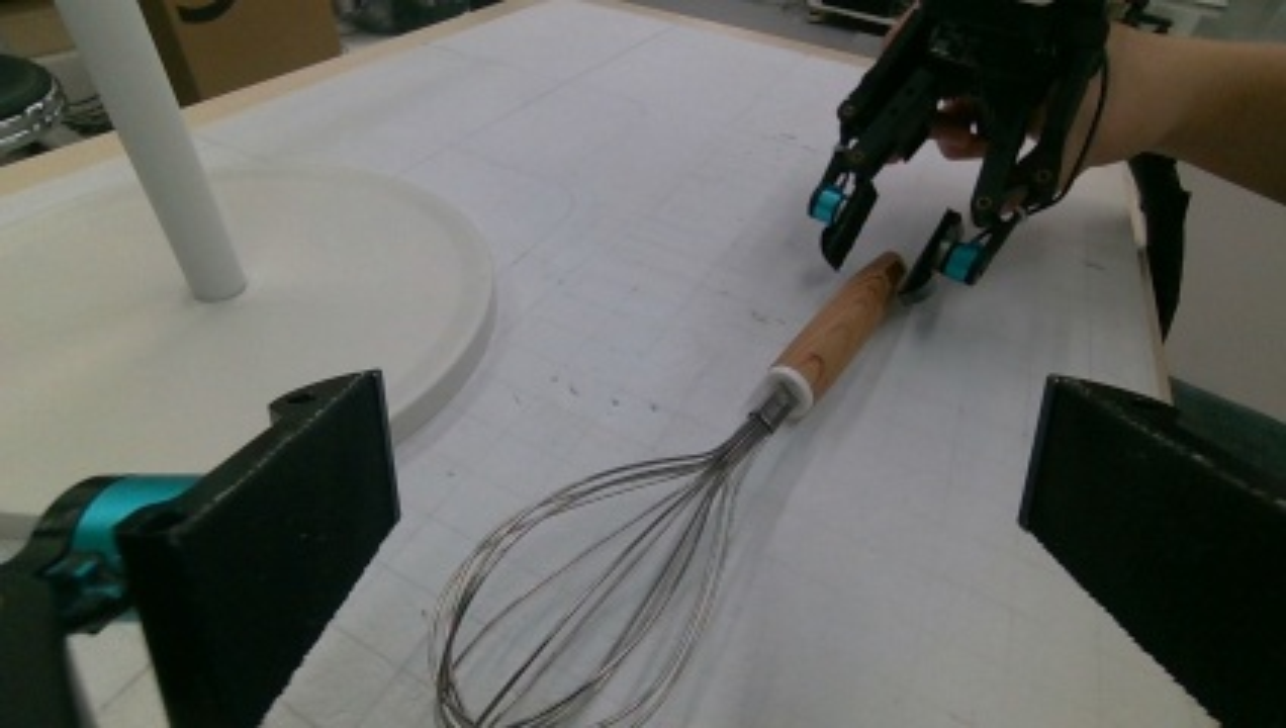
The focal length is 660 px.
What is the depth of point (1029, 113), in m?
0.269
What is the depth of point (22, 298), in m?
0.241
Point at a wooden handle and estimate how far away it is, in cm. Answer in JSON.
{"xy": [823, 347], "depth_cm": 24.3}
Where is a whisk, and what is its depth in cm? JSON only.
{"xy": [574, 614], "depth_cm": 18.3}
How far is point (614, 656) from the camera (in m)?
0.175
